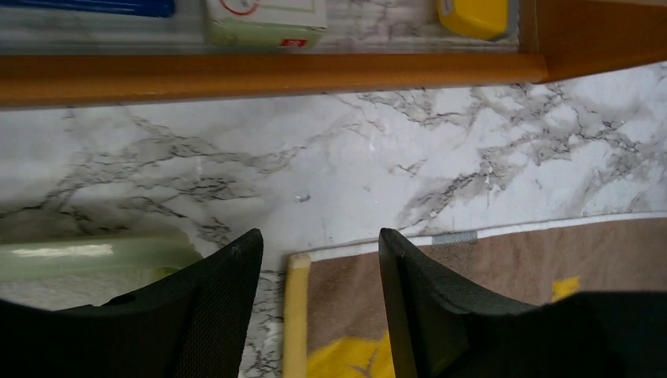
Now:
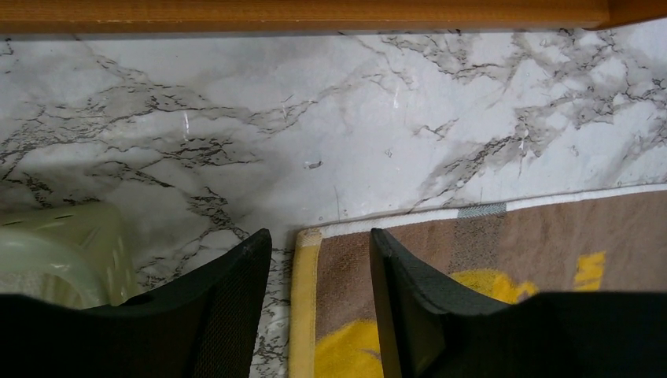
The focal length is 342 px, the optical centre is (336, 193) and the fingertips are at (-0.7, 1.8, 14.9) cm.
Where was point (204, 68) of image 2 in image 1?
[214, 123]
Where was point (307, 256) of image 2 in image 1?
[298, 277]
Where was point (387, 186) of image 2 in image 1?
[367, 217]
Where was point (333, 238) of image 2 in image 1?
[320, 261]
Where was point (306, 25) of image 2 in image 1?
[292, 89]
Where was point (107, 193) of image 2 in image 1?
[134, 222]
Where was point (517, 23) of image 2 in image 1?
[473, 80]
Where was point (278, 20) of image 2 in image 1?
[272, 87]
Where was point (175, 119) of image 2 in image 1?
[191, 163]
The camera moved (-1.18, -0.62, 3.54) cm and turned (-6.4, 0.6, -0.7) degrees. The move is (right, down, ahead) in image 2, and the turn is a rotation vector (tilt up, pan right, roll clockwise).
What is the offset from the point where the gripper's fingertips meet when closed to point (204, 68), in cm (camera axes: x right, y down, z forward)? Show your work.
Same point in image 1: (214, 123)
Lens distortion: small
With the camera's turn undone = (214, 123) rotated by (6.4, -0.6, 0.7) degrees = (207, 80)
Parallax in y = 80 - 68 = 12 px
Pixels from centre = 80 - 193 = -113 px
Depth = (focal length * move down - pixels from centre * move ahead) / parallax = (342 * (-0.62) - (-113) * 3.54) / 12 = (-212.04 - (-400.02)) / 12 = 187.98 / 12 = 15.7 cm
Right of the camera = (x - centre x) * depth / focal length = (204 - 336) * 15.7 / 342 = -6.1 cm
Down from the camera = (y - centre y) * depth / focal length = (68 - 193) * 15.7 / 342 = -5.7 cm
From the fingertips = (right, down, depth) - fingertips = (-6.1, -5.7, 15.7) - (-0.7, 1.8, 14.9) = (-5.4, -7.5, 0.8) cm
Between the fingers? no
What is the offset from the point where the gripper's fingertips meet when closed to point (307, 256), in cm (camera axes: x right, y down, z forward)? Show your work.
Same point in image 1: (298, 277)
Lens distortion: small
With the camera's turn undone = (298, 277) rotated by (6.4, -0.6, 0.7) degrees = (294, 237)
Parallax in y = 237 - 256 = -19 px
Pixels from centre = 237 - 193 = 44 px
Depth = (focal length * move down - pixels from centre * move ahead) / parallax = (342 * (-0.62) - 44 * 3.54) / (-19) = (-212.04 - 155.76) / (-19) = -367.8 / (-19) = 19.4 cm
Right of the camera = (x - centre x) * depth / focal length = (307 - 336) * 19.4 / 342 = -1.6 cm
Down from the camera = (y - centre y) * depth / focal length = (256 - 193) * 19.4 / 342 = 3.6 cm
From the fingertips = (right, down, depth) - fingertips = (-1.6, 3.6, 19.4) - (-0.7, 1.8, 14.9) = (-0.9, 1.8, 4.5) cm
Between the fingers? no
